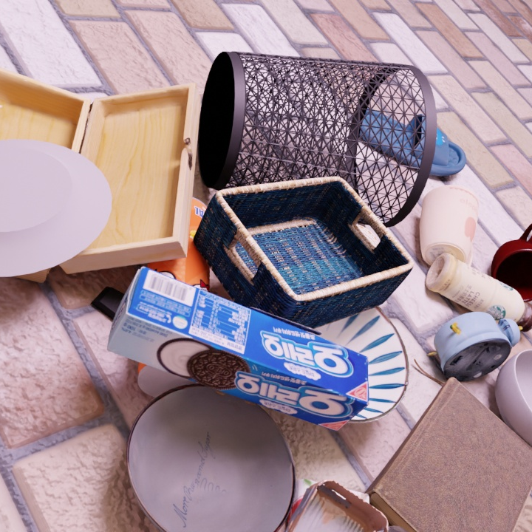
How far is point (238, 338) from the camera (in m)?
0.561
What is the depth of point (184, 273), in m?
0.643
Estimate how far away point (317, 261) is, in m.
0.663
